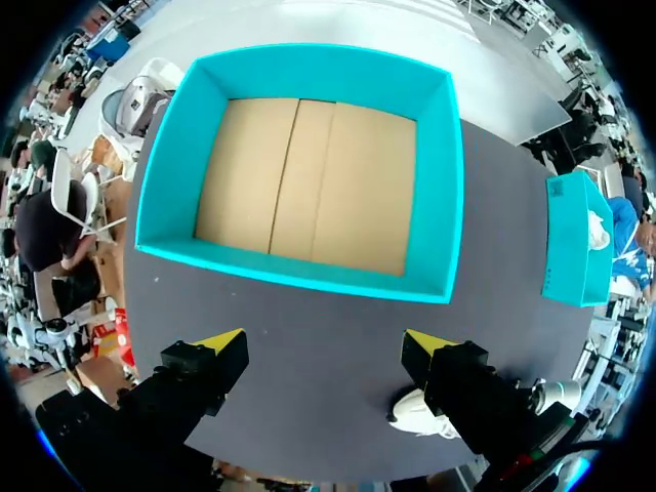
the spot at pixel (185, 163) z distance from camera (cm): 26.3
farther of the spot at pixel (441, 223) and the spot at pixel (498, 357): spot at pixel (498, 357)
the spot at pixel (398, 278) distance to camera (cm): 29.0
the spot at pixel (291, 162) camera distance (cm): 32.2
the spot at pixel (260, 77) z-depth (cm): 25.4
Euclidean the spot at pixel (185, 163)–the spot at pixel (339, 255) (cm): 28.4
